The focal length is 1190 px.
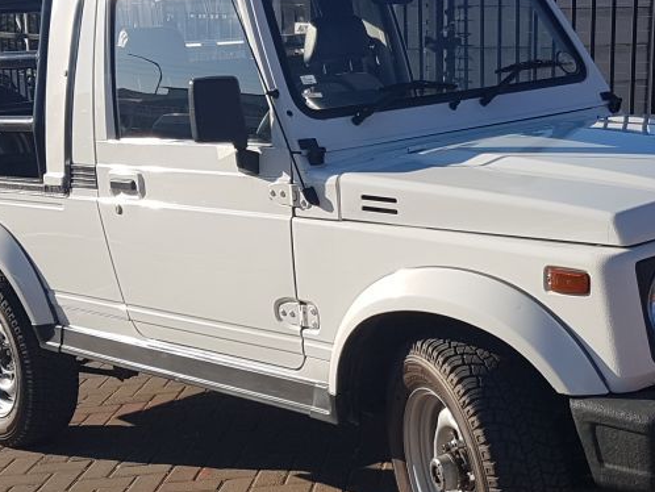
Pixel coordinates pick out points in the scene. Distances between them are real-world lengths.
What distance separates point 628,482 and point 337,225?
129cm

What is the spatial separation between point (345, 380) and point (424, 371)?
439 millimetres

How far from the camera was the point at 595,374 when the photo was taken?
10.3 ft

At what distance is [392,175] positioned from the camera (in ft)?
12.3

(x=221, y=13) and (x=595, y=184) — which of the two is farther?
(x=221, y=13)

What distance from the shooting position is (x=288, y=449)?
534cm

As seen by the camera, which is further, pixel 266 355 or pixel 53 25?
pixel 53 25

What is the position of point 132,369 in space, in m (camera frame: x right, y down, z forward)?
(-0.80, 0.50, 4.91)

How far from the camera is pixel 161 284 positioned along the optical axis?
4615 mm

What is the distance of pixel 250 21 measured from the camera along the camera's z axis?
4210mm

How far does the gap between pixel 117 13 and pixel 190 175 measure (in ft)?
2.67

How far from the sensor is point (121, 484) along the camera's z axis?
5140mm

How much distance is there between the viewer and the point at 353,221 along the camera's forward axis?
3.82 metres

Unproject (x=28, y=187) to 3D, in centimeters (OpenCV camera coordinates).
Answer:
(-128, -25, 520)

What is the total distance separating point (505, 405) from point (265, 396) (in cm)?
120

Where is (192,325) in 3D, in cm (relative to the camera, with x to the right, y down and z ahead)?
(-51, 30, 454)

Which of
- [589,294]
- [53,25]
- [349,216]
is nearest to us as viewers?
[589,294]

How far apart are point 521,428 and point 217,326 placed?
4.89ft

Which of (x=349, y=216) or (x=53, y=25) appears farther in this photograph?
(x=53, y=25)

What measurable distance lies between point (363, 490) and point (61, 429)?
163 cm

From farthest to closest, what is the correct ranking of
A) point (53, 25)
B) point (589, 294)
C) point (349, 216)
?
point (53, 25) > point (349, 216) > point (589, 294)

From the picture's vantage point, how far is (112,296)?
16.1ft

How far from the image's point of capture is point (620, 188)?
331 cm
